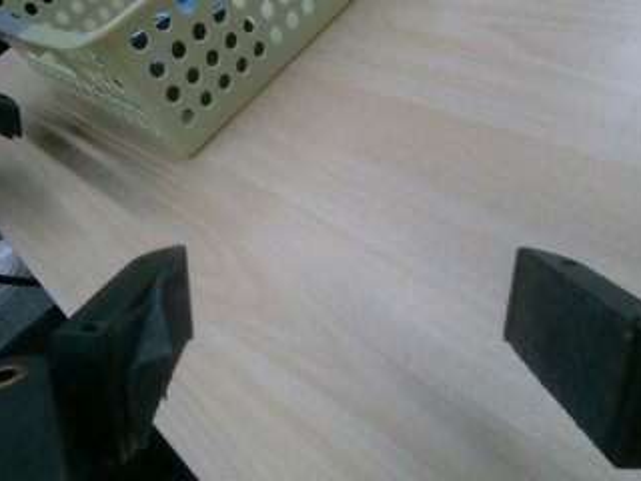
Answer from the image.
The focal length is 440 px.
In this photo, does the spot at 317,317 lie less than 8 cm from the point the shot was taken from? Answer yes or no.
no
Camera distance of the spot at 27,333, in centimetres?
I'd say 44.2 cm.
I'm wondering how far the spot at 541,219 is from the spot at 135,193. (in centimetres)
Roughly 21.0 cm.
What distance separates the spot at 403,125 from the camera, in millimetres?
219 mm from the camera.
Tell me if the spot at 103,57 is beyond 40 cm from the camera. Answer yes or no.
no
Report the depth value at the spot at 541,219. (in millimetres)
Looks like 171 mm.
